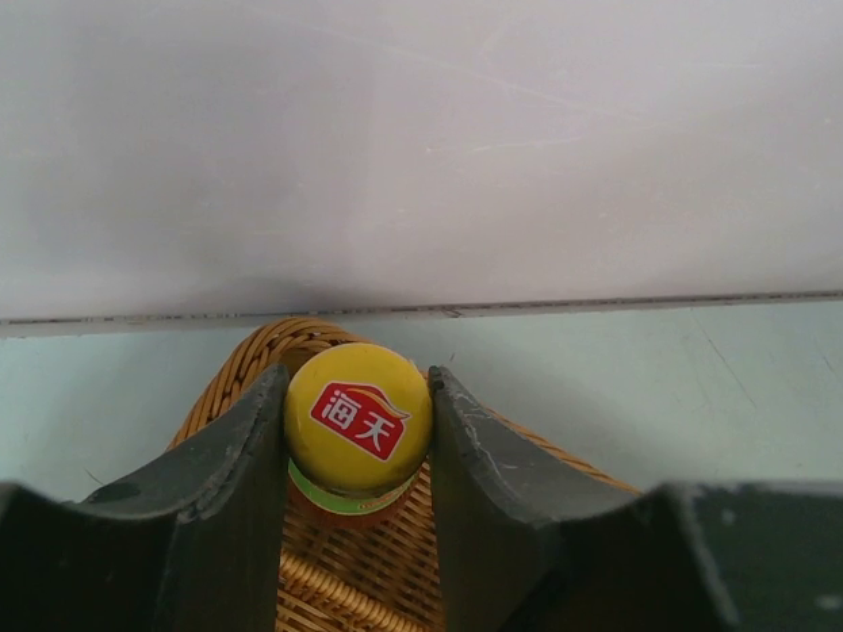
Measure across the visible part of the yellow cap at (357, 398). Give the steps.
Real size ≈ 3.1 cm
Edge pixels: (357, 344), (357, 493)
Size in the image = 493 − 344 = 149 px
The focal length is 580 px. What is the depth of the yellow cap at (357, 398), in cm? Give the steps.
Depth = focal length × real size ÷ size in the image = 580 × 3.1 ÷ 149 = 12.1 cm
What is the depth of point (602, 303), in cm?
39.6
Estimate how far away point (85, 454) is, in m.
0.295
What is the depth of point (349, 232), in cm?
27.2
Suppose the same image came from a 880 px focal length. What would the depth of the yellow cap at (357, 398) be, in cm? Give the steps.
Depth = focal length × real size ÷ size in the image = 880 × 3.1 ÷ 149 = 18.3 cm
